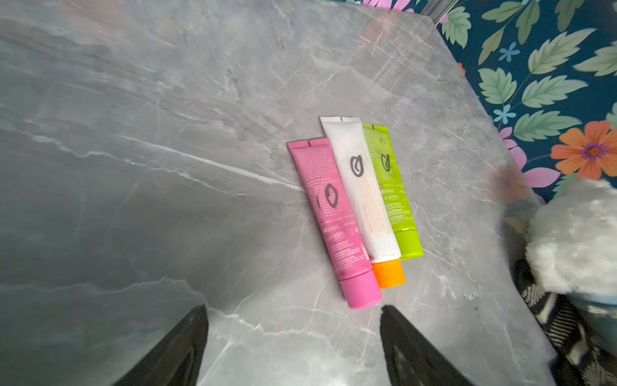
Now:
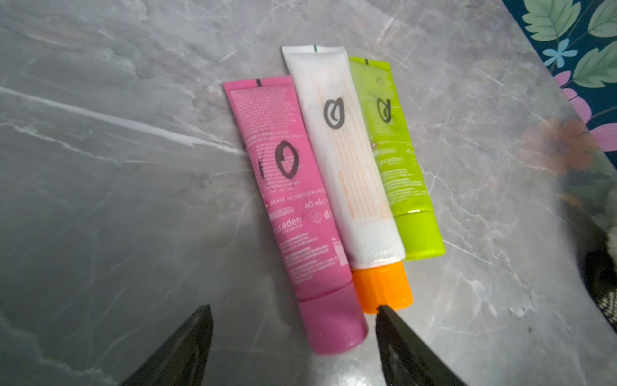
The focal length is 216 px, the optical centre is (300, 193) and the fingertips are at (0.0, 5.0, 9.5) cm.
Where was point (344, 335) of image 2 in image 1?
[368, 298]
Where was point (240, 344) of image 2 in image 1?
[307, 306]
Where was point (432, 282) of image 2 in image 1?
[415, 274]
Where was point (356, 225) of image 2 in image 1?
[373, 237]
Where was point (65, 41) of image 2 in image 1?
[197, 116]
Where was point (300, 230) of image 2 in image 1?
[343, 239]
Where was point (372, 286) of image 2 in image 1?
[383, 272]
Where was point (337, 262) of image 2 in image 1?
[365, 257]
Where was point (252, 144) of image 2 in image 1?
[311, 186]
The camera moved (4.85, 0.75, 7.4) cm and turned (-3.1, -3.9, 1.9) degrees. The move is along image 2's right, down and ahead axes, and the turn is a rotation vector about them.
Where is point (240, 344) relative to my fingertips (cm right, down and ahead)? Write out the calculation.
Same point in image 1: (307, 306)
Lens distortion: small
With the camera's turn undone = (307, 306) rotated by (3.1, 3.9, -1.9) degrees = (325, 292)
Parallax in x = 325 − 240 = 85 px
Pixels from centre = 325 − 300 = 25 px
Depth = (focal length × move right − pixels from centre × move ahead) ÷ parallax = (216 × 4.85 − 25 × 7.4) ÷ 85 = (1047.6 − 185) ÷ 85 = 862.6 ÷ 85 = 10.1 cm
Right of the camera ≈ -2.8 cm
Down from the camera ≈ 6.6 cm
From the fingertips = (right, down, depth) − fingertips = (-2.8, 6.6, 10.1) − (0.0, 5.0, 9.5) = (-2.8, 1.6, 0.6) cm
Between the fingers? maybe
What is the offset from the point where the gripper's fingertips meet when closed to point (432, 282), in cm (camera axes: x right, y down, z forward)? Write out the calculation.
Same point in image 1: (415, 274)
Lens distortion: small, but non-square pixels can throw off triangulation
Depth ≈ 14.2 cm
Right of the camera ≈ 8.7 cm
Down from the camera ≈ 5.5 cm
From the fingertips = (right, down, depth) − fingertips = (8.7, 5.5, 14.2) − (0.0, 5.0, 9.5) = (8.7, 0.5, 4.7) cm
Between the fingers? no
